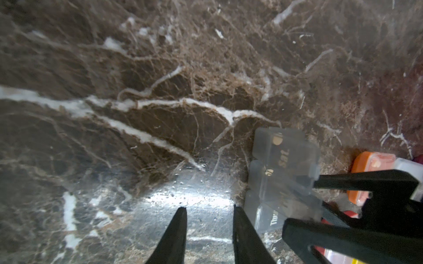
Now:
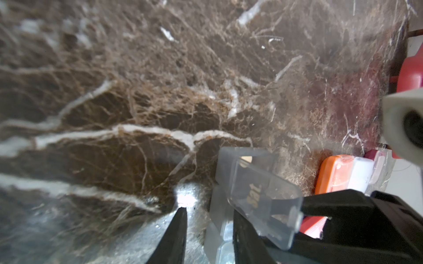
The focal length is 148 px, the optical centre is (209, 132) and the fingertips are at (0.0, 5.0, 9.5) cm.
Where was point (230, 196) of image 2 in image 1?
[266, 163]
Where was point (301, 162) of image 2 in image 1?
[330, 153]
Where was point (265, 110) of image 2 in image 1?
[294, 97]
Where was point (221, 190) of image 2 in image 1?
[258, 163]
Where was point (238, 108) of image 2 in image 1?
[270, 93]
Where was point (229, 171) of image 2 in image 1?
[265, 145]
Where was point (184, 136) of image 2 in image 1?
[226, 112]
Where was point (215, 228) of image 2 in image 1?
[253, 197]
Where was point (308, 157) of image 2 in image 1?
[339, 150]
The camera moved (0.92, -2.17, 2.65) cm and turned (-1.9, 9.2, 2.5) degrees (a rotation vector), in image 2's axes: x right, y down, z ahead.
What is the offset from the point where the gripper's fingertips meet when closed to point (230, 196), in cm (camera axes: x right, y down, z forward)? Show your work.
In image 1: (266, 163)
Lens distortion: small
Corrected for the turn = (266, 163) rotated by (1.9, -9.2, -2.5) degrees = (241, 155)
Parallax in y = 155 − 196 = -41 px
Pixels from centre = 155 − 132 = 23 px
Depth = (focal length × move down − pixels from centre × move ahead) ÷ parallax = (148 × (-2.17) − 23 × 2.65) ÷ (-41) = (-321.16 − 60.95) ÷ (-41) = -382.11 ÷ (-41) = 9.3 cm
Right of the camera ≈ 1.3 cm
Down from the camera ≈ 3.8 cm
From the fingertips = (right, down, depth) − fingertips = (1.3, 3.8, 9.3) − (0.0, 5.0, 9.5) = (1.3, -1.2, -0.2) cm
Is that point where the fingertips would close? maybe
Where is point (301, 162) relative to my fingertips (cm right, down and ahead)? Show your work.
In image 1: (330, 153)
Lens distortion: small
Corrected for the turn = (330, 153) rotated by (1.9, -9.2, -2.5) degrees = (295, 142)
Parallax in y = 142 − 162 = -20 px
Pixels from centre = 142 − 132 = 10 px
Depth = (focal length × move down − pixels from centre × move ahead) ÷ parallax = (148 × (-2.17) − 10 × 2.65) ÷ (-20) = (-321.16 − 26.5) ÷ (-20) = -347.66 ÷ (-20) = 17.4 cm
Right of the camera ≈ 10.8 cm
Down from the camera ≈ 3.3 cm
From the fingertips = (right, down, depth) − fingertips = (10.8, 3.3, 17.4) − (0.0, 5.0, 9.5) = (10.8, -1.7, 7.9) cm
Is that point where the fingertips would close? no
